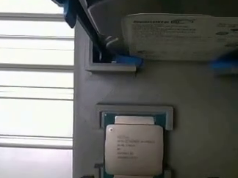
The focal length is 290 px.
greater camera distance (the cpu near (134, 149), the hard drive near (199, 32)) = the cpu
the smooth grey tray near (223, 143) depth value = 21.9cm
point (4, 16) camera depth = 23.5cm
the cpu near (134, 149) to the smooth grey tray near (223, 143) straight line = 7.0cm
